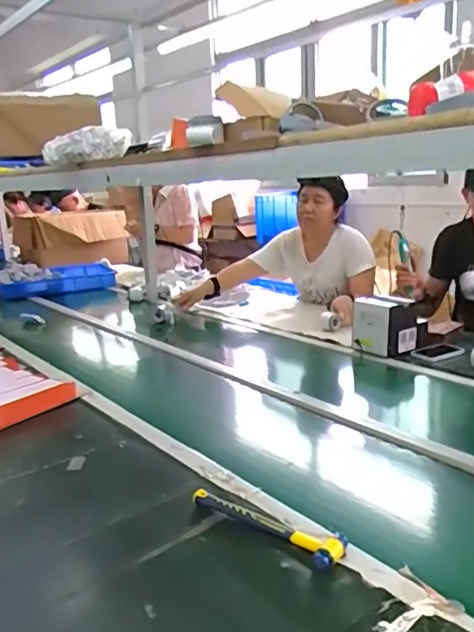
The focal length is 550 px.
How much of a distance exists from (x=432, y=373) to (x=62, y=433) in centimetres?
89.9

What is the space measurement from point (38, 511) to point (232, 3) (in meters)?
1.947

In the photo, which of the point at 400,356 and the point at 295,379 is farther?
the point at 295,379

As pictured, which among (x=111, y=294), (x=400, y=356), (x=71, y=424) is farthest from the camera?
(x=111, y=294)

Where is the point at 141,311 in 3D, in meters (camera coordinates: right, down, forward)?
(-0.422, -0.020, 2.426)

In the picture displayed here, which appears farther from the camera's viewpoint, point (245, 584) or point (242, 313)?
point (242, 313)

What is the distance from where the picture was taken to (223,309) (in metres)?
2.131

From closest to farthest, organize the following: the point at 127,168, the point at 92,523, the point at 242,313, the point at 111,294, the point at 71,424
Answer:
the point at 92,523 → the point at 127,168 → the point at 71,424 → the point at 242,313 → the point at 111,294

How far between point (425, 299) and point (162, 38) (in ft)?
4.844

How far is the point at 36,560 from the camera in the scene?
0.749 m

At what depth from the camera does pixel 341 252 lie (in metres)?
2.040

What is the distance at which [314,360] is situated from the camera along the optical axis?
2.260 metres

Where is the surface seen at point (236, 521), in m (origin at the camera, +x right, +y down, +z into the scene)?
(-0.001, 0.295, 0.789)

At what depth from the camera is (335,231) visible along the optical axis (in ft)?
6.678

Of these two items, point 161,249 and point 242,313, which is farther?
point 161,249

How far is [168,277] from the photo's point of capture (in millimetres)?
2380

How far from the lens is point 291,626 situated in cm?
61.7

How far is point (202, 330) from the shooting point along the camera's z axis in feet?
7.210

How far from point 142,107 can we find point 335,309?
1120mm

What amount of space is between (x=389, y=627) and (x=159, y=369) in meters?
1.627

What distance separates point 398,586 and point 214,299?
4.967 feet

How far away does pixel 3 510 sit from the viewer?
87.6 cm

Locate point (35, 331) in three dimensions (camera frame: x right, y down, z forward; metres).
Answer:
(-0.736, 0.056, 1.992)
